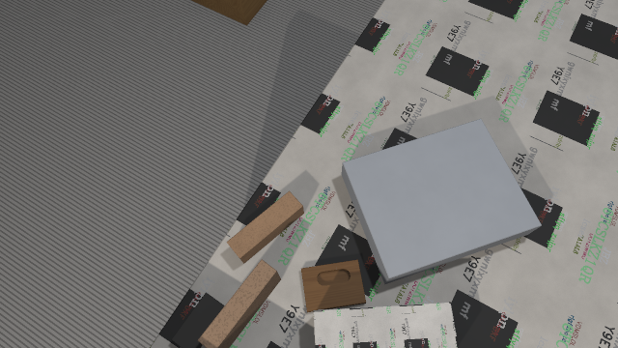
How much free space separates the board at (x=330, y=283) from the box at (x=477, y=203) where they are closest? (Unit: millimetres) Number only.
21
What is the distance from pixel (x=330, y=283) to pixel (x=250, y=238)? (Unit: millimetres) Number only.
111
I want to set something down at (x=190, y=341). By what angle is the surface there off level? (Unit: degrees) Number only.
0
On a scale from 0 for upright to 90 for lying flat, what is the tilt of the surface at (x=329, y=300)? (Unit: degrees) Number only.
90
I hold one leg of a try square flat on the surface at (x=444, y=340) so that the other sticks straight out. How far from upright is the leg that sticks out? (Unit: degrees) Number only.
0
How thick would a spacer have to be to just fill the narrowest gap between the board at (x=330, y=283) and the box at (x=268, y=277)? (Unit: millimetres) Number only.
26
